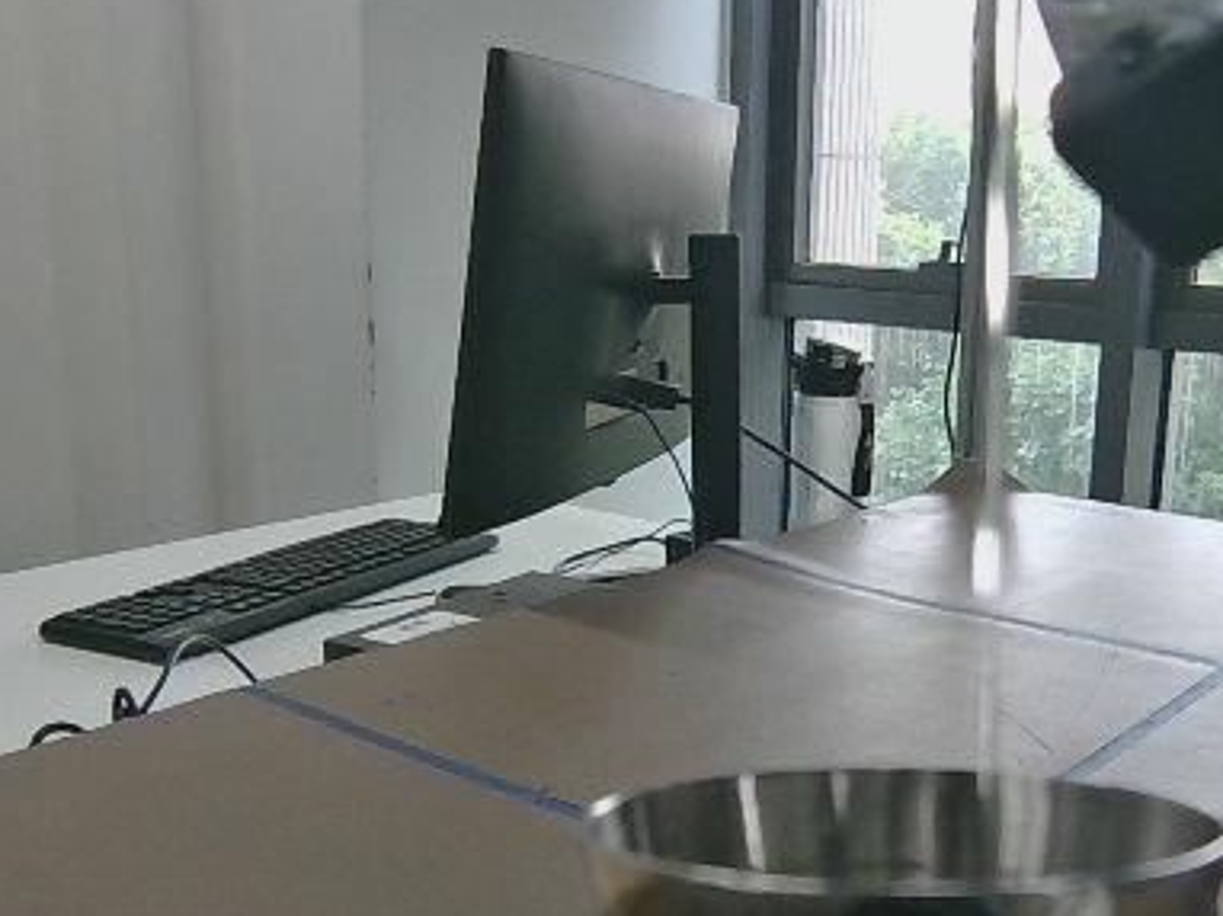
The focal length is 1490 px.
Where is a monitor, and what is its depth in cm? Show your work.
Position in the image: (603, 168)
Edges: (580, 494), (621, 80)
Size in the image = √((621 − 580)² + (494 − 80)²) = 416 px
Real size ≈ 31.2 cm
Depth = focal length × real size ÷ size in the image = 1490 × 31.2 ÷ 416 = 111.8 cm
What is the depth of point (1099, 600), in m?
1.034
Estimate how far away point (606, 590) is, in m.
1.011
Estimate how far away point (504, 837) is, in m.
0.629
